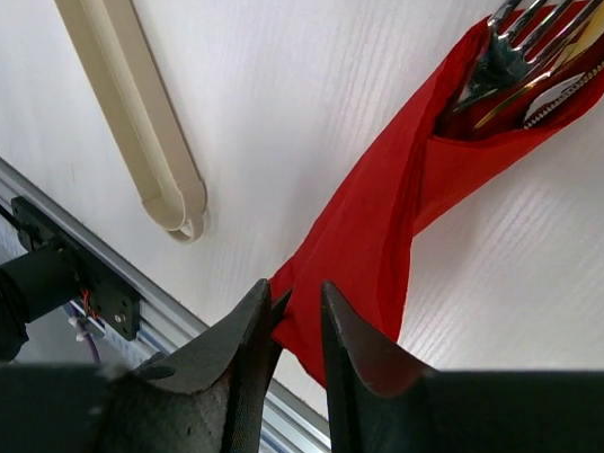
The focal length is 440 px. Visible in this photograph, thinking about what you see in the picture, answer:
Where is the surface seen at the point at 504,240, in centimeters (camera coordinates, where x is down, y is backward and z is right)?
(0.6, -19.2, 8.8)

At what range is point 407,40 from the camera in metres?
0.181

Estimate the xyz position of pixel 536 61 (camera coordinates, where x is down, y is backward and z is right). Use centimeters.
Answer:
(-5.6, -15.0, 8.0)

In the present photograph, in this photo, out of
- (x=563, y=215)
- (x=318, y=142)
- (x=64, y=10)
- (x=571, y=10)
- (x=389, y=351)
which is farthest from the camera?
(x=64, y=10)

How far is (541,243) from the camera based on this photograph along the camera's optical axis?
0.601 feet

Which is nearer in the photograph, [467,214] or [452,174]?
[452,174]

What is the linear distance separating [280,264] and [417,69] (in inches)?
5.78

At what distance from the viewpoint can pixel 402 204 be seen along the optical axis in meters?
0.161

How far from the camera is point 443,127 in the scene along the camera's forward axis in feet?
0.554

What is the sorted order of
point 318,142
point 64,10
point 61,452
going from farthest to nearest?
point 64,10 > point 318,142 > point 61,452

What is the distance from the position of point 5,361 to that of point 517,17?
17.42 inches

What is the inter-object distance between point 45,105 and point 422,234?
0.333 meters

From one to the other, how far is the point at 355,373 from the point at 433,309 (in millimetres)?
167

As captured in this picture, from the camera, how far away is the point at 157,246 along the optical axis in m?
0.359

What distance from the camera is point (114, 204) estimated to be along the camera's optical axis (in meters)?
0.371

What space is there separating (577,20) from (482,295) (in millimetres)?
120

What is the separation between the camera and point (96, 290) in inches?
17.14

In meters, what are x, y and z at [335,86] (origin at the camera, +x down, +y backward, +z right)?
(-0.066, -0.209, 0.016)

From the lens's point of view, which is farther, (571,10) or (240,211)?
(240,211)

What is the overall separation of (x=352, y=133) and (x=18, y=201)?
41.3cm

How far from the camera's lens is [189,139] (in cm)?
28.3

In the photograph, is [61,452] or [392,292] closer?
[61,452]

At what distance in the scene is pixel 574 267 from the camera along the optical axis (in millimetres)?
179
